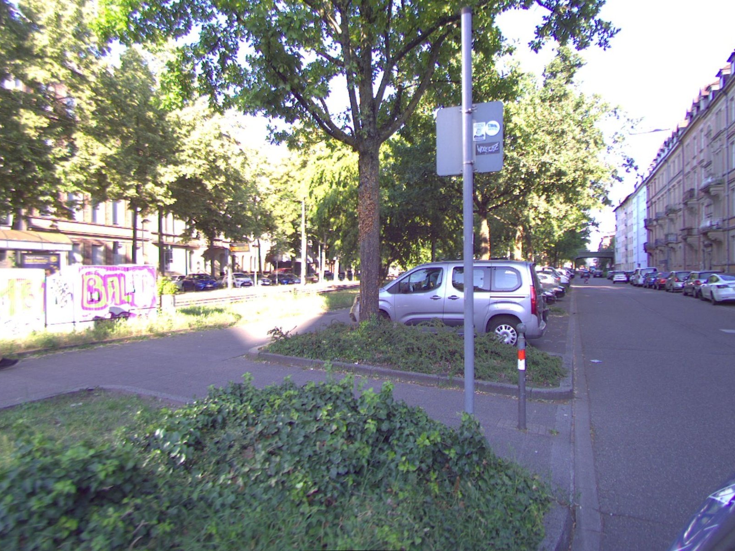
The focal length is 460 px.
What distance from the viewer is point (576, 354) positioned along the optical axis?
881cm

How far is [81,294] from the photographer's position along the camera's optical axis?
9.04 m

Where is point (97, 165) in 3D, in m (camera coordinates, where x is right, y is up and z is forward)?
(-12.68, 4.96, 21.11)

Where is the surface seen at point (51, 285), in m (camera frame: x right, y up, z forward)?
(-6.00, -0.19, 8.51)

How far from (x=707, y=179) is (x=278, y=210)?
39044mm

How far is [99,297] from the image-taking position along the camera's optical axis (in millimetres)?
9399

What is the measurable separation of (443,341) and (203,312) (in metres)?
7.38

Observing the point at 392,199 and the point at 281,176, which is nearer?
the point at 392,199

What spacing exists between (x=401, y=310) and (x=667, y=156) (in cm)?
6668

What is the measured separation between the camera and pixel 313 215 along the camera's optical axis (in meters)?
24.5

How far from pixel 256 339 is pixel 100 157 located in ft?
46.8

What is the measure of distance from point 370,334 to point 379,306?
1.93ft

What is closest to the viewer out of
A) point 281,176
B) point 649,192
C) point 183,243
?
point 183,243

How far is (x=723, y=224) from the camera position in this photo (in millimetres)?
40419

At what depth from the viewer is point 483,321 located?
9.32 metres

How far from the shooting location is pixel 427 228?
87.3ft

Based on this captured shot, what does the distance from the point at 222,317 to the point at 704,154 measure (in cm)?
5200

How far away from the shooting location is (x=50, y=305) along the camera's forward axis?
8.52 meters

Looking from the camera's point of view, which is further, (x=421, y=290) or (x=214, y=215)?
(x=214, y=215)

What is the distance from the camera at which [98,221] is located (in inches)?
1500

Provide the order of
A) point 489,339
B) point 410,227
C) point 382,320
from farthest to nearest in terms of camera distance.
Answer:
point 410,227 → point 382,320 → point 489,339

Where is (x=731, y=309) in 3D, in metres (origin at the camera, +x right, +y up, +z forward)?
(14.47, -1.30, 18.49)

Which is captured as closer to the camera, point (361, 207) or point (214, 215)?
point (361, 207)
